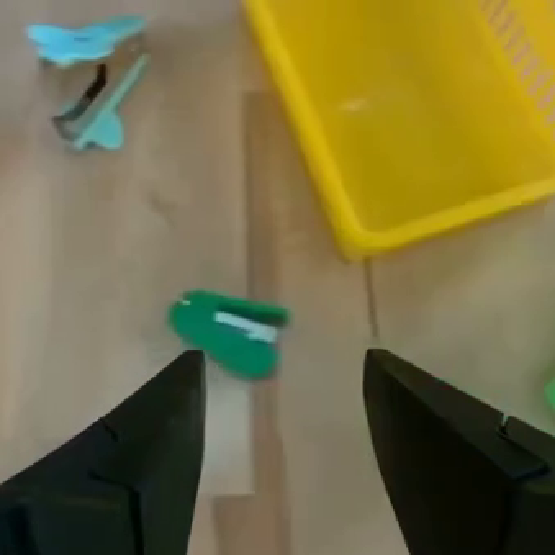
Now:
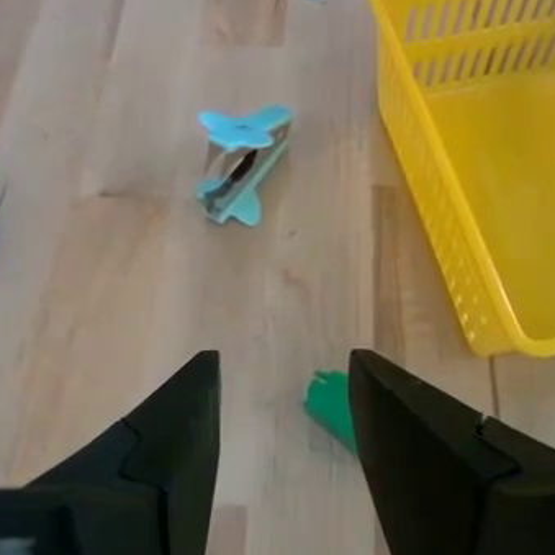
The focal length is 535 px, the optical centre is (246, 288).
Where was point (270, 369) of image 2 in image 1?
[142, 297]
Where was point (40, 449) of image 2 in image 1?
out of view
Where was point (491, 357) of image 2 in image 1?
[367, 260]
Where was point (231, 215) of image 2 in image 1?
[90, 139]
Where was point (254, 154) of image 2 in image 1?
[105, 69]
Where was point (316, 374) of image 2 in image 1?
[182, 295]
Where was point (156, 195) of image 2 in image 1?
[10, 127]
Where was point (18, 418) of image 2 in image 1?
out of view
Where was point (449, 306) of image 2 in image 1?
[321, 213]
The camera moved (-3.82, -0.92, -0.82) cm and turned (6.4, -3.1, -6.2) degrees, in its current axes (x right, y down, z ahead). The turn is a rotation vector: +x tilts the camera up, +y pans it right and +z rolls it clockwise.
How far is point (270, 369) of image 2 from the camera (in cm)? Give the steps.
Match in image 1: (142, 297)
Lens distortion: small
Without the rotation = (142, 297) rotated by (-6.4, 3.1, 6.2) degrees = (168, 347)
Disparity in x = 168 − 270 = -102 px
Pixels from centre = 168 − 246 = -78 px
Depth = (focal length × move right − pixels from centre × move ahead) / disparity = (535 × (-3.82) − (-78) × (-0.82)) / (-102) = (-2043.7 − 63.96) / (-102) = -2107.66 / (-102) = 20.7 cm
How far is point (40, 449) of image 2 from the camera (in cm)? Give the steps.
Match in image 1: out of view, so can't triangulate
Depth ≈ 19.5 cm
